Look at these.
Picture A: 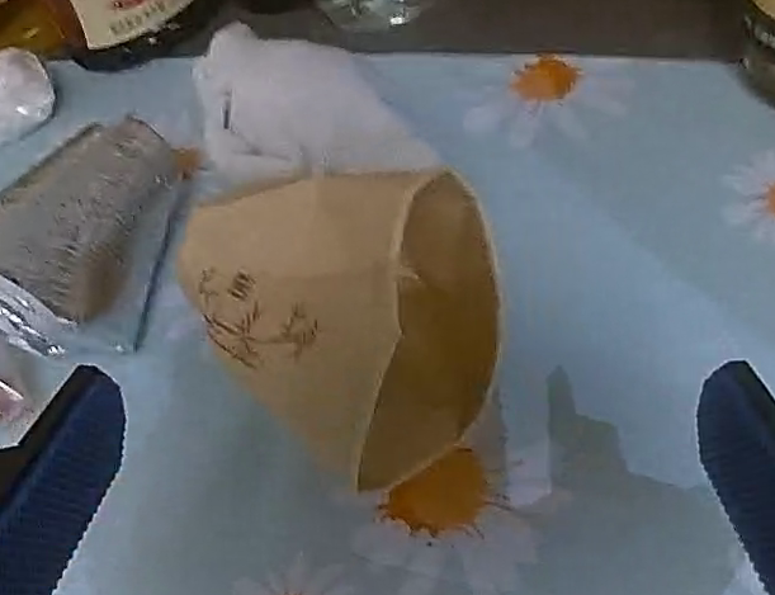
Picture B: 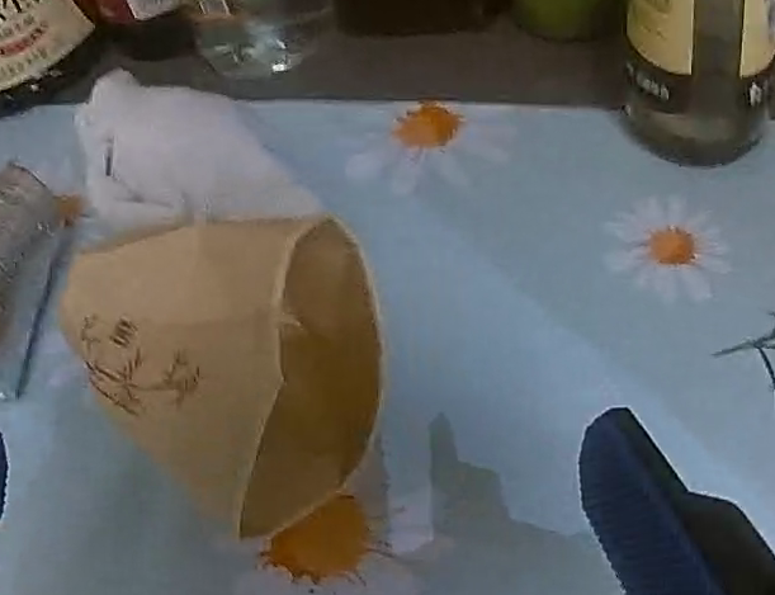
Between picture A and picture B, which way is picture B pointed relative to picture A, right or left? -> right
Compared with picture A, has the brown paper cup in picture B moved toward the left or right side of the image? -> left
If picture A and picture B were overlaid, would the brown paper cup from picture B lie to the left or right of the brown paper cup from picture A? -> left
